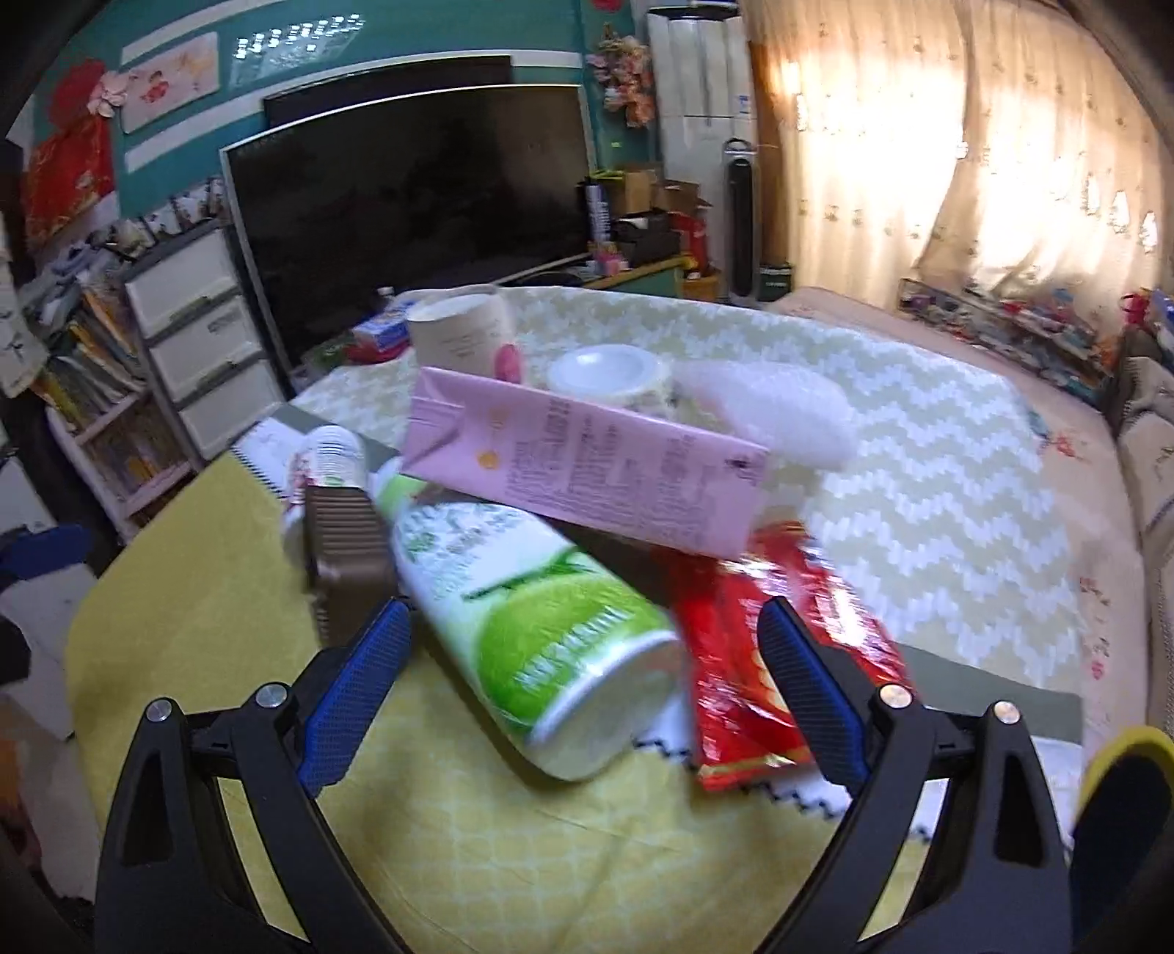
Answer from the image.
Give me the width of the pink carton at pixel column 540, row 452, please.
Roughly 38 mm
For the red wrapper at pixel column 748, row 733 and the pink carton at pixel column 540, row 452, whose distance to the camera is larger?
The pink carton
